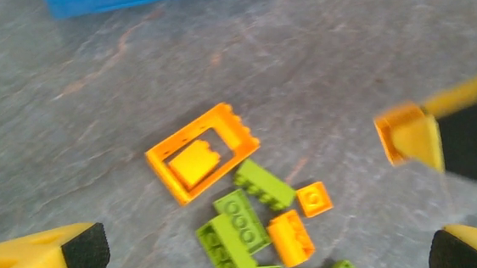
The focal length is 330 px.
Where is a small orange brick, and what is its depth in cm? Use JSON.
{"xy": [313, 197], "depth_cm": 37.7}
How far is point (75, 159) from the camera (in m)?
0.34
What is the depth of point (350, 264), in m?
0.37
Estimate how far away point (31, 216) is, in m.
0.31
